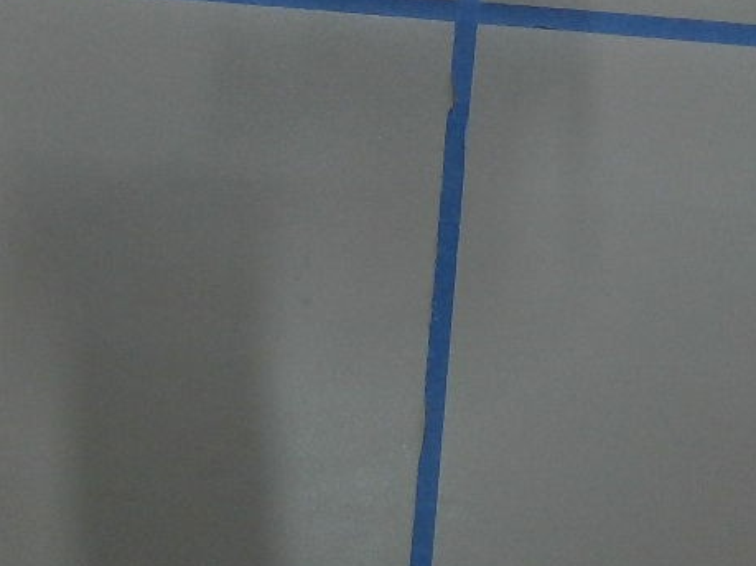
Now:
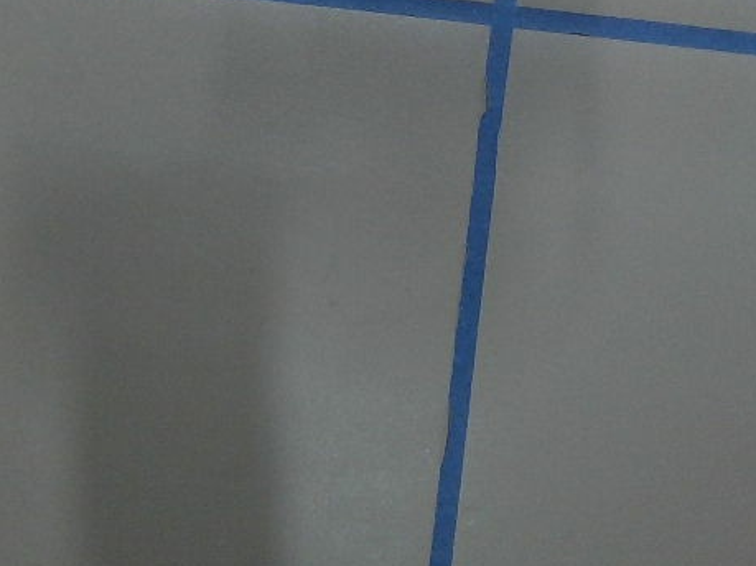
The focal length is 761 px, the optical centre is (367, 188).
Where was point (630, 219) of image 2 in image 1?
[599, 210]
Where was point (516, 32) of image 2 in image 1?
[480, 27]
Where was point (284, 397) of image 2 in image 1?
[260, 397]
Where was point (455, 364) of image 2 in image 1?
[430, 359]
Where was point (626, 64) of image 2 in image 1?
[591, 57]
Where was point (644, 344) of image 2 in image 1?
[618, 334]
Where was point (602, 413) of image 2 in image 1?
[577, 404]
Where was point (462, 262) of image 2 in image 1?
[433, 257]
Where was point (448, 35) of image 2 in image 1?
[413, 32]
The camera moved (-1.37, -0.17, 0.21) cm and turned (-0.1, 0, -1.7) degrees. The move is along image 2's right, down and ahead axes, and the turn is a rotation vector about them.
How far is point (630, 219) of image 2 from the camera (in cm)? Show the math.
Same point in image 1: (599, 210)
Lens distortion: small
With the camera's turn undone = (599, 210) rotated by (0.1, 0, 1.7) degrees = (598, 216)
Disparity in x = 598 - 630 = -32 px
Pixels from centre = 598 - 367 = 231 px
Depth = (focal length * move right - pixels from centre * move ahead) / disparity = (761 * (-1.37) - 231 * 0.21) / (-32) = (-1042.57 - 48.51) / (-32) = -1091.08 / (-32) = 34.1 cm
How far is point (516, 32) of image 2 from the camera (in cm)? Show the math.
Same point in image 1: (480, 27)
Lens distortion: small
With the camera's turn undone = (480, 27) rotated by (0.1, 0, 1.7) degrees = (485, 29)
Disparity in x = 485 - 516 = -31 px
Pixels from centre = 485 - 367 = 118 px
Depth = (focal length * move right - pixels from centre * move ahead) / disparity = (761 * (-1.37) - 118 * 0.21) / (-31) = (-1042.57 - 24.78) / (-31) = -1067.35 / (-31) = 34.4 cm
